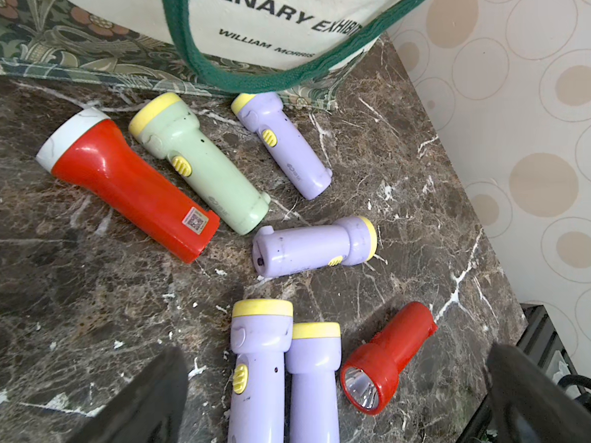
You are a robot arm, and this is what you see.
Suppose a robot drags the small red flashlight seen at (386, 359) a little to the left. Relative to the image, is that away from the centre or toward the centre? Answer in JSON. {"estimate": "toward the centre"}
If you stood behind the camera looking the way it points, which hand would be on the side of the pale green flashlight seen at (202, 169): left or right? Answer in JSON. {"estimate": "left"}
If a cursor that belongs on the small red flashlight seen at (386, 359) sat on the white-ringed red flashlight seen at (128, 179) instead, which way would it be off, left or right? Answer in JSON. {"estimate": "left"}
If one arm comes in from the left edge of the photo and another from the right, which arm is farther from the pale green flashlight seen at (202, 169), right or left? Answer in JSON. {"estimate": "right"}
